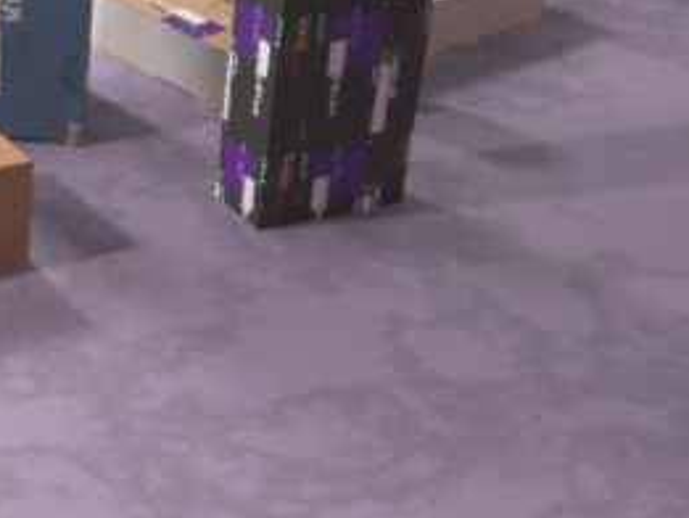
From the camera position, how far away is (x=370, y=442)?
794mm

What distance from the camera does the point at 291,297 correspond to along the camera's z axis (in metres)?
0.886

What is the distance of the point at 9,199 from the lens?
0.865 m

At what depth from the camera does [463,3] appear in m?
1.143
